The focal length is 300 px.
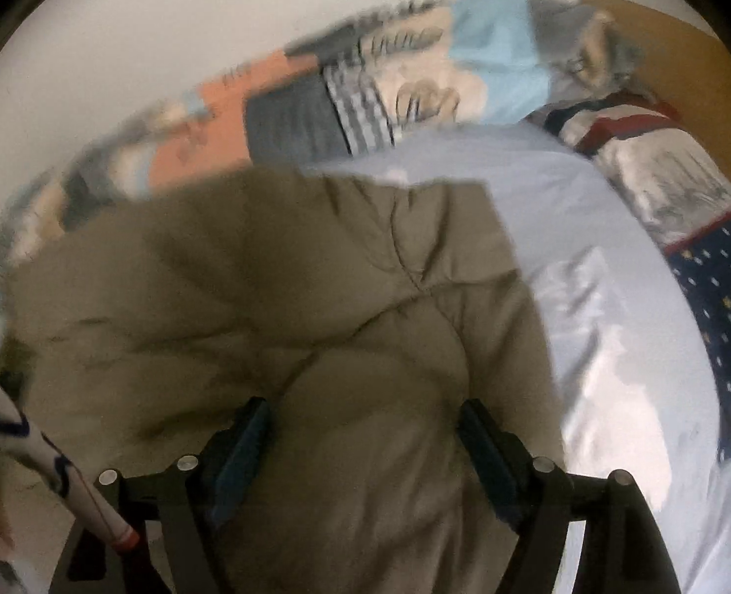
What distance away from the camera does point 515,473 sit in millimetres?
65

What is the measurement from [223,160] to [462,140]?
32.1cm

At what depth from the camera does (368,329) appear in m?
0.133

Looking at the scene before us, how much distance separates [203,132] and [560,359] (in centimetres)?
47.6

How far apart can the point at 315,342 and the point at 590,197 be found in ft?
1.252

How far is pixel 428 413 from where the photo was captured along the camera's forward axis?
0.364 ft

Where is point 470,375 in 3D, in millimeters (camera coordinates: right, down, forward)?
(47, 34, 126)

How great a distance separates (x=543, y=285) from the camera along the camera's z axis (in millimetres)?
219

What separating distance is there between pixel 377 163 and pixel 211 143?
0.220 metres

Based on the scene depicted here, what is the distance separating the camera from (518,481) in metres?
0.061

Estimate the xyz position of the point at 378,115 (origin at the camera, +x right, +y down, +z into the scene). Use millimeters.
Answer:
(16, -223, 324)

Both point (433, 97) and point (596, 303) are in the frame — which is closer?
point (596, 303)

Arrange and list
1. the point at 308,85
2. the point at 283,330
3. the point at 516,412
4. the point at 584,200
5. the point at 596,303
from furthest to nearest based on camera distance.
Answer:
the point at 308,85 > the point at 584,200 > the point at 596,303 > the point at 283,330 > the point at 516,412

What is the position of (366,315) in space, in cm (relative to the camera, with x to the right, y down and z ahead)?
(0.1, 0.8, 13.5)

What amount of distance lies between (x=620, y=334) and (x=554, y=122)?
39.7cm

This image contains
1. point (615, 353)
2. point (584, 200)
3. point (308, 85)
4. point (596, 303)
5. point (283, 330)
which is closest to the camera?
point (283, 330)

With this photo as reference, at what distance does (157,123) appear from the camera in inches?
13.54

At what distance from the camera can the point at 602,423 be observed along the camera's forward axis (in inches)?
5.76

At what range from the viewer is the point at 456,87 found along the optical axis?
30.3 cm

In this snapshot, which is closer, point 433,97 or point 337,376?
point 337,376

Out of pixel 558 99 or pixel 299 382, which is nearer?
pixel 299 382

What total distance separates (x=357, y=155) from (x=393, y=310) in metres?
0.288

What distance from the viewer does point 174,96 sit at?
0.392 m
